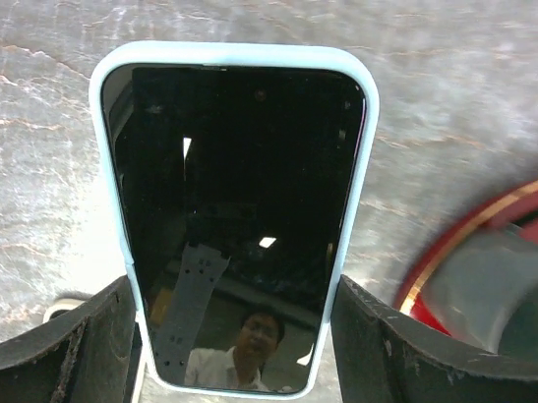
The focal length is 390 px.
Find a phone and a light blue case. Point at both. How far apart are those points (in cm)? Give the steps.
Phone: at (235, 146), depth ≈ 10.6 cm
Light blue case: at (143, 51), depth ≈ 9.3 cm
Offset in the image plane ≈ 3.0 cm
Depth offset = 10.6 − 9.3 = 1.3 cm
Distance = √(offset in the image plane² + depth offset²) = √(3.0² + 1.3²) = 3.3 cm
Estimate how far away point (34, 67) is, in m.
0.232
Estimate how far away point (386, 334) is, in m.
0.092
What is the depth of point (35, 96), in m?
0.237
